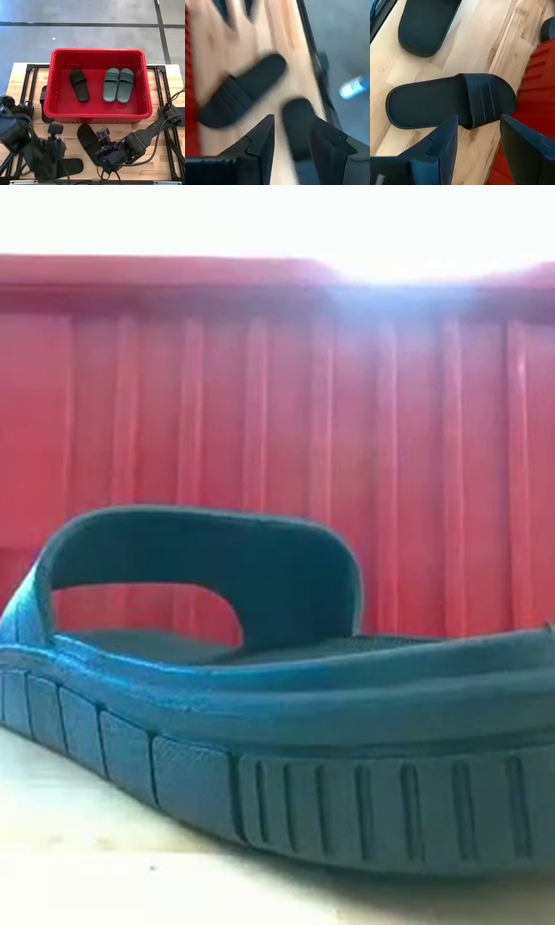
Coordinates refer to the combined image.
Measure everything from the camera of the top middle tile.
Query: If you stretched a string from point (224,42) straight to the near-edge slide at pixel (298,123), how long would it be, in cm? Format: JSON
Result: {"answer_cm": 30.6}
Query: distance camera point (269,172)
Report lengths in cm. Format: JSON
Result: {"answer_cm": 8.2}
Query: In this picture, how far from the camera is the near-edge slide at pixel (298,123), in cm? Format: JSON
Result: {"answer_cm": 40.3}
